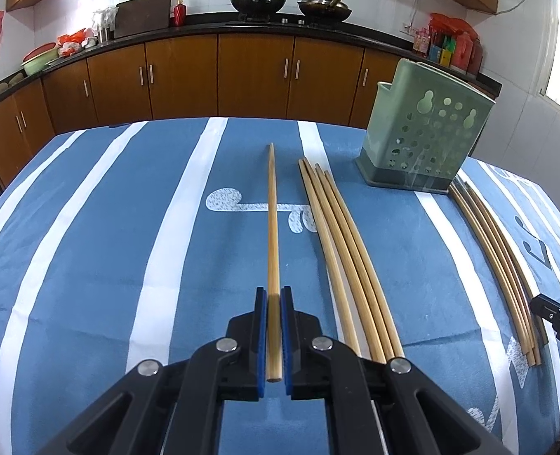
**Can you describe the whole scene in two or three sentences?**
A black two-fingered gripper reaches over a table covered in a blue and white striped cloth, with a thin wooden stick between its fingers. More wooden sticks lie on the cloth, in a group just right of the gripper and another near the right side, and a green container with holes stands towards the back. Behind the table is a kitchen counter with brown cabinets, pans and other items.

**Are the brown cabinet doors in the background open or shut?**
They are shut.

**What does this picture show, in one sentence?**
A robot gripper holds a wooden chopstick over a table with a blue and white striped cloth, with more sticks and a green holder nearby.

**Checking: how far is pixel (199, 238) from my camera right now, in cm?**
19.0

